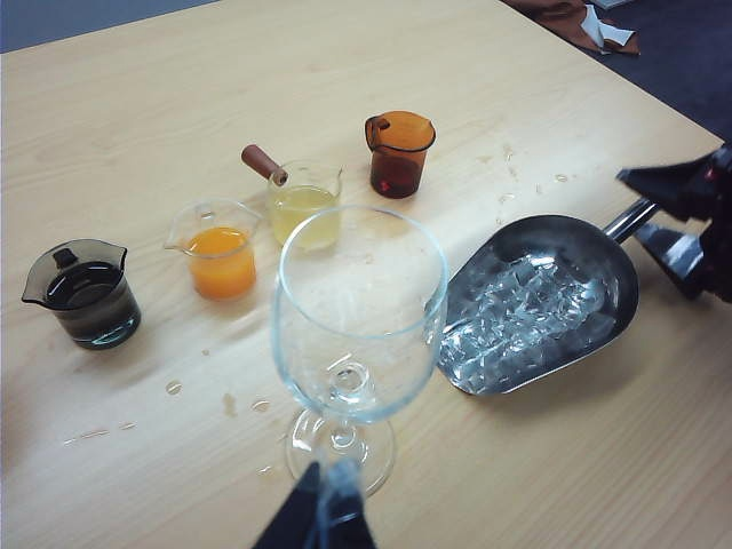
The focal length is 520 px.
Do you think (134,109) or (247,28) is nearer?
(134,109)

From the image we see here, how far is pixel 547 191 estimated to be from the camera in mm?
534

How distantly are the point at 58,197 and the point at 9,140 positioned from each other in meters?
0.100

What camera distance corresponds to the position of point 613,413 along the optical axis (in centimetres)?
39.0

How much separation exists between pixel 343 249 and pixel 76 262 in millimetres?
205

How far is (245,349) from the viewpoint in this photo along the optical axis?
391 mm

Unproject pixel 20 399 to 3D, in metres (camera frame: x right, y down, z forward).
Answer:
(-0.240, 0.084, 0.352)

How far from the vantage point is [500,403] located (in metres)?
0.386

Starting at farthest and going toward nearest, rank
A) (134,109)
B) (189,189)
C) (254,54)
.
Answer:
(254,54), (134,109), (189,189)

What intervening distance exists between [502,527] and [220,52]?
582 mm

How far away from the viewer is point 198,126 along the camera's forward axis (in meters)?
0.539

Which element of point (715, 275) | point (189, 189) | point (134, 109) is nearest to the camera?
point (715, 275)

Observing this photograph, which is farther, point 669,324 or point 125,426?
point 669,324

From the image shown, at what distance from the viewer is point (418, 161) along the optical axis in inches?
18.59

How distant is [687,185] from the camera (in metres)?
0.363

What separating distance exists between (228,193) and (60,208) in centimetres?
14.2

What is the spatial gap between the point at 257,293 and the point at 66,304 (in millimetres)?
134

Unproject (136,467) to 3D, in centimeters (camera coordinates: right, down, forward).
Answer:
(-15.3, 12.2, 33.4)

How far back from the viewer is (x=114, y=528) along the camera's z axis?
31.1 cm

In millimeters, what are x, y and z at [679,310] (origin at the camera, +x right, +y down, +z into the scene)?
(266, 30, 456)

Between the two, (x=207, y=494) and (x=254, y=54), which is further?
(x=254, y=54)

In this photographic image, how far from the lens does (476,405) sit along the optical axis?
38.3cm

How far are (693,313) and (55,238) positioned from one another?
0.548 metres
